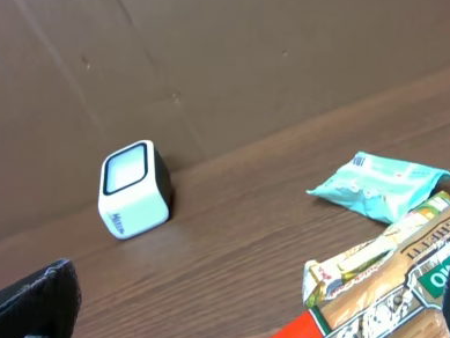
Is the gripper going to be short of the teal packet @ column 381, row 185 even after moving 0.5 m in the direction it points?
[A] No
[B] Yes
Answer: A
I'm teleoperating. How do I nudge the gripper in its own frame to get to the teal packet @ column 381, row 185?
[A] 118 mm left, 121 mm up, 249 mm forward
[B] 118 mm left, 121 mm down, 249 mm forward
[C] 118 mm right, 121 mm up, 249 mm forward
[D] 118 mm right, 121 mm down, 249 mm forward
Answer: D
